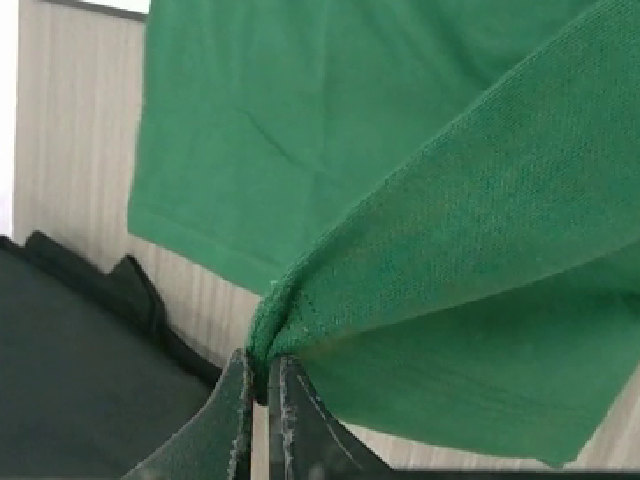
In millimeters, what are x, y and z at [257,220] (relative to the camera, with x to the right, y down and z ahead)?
(-35, -10, 387)

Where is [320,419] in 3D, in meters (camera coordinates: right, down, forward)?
(0.000, 0.027, 0.103)

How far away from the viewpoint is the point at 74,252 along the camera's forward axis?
50.8 centimetres

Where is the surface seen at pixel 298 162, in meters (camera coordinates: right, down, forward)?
(-0.012, -0.040, 0.364)

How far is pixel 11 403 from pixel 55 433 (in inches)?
1.89

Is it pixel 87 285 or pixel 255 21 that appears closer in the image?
pixel 255 21

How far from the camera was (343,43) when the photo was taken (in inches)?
13.12

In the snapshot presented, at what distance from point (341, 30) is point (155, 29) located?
140 millimetres

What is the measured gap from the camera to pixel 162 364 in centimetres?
39.2

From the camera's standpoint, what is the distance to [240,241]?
15.60 inches

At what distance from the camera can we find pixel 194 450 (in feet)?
0.293

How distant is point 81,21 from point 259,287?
22.9 cm

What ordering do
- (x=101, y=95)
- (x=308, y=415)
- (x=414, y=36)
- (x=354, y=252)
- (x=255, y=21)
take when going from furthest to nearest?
(x=101, y=95), (x=255, y=21), (x=414, y=36), (x=354, y=252), (x=308, y=415)

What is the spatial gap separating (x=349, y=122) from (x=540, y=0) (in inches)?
4.02

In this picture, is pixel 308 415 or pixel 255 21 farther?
pixel 255 21

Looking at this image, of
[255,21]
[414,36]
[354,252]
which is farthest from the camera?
[255,21]

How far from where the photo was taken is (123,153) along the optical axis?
458 mm

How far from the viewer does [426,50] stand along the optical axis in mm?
308

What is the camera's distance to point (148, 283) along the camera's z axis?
0.453m

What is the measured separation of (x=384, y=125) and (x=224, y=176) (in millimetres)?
111

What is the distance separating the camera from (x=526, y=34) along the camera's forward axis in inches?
11.08

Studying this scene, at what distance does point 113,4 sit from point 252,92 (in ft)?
0.440
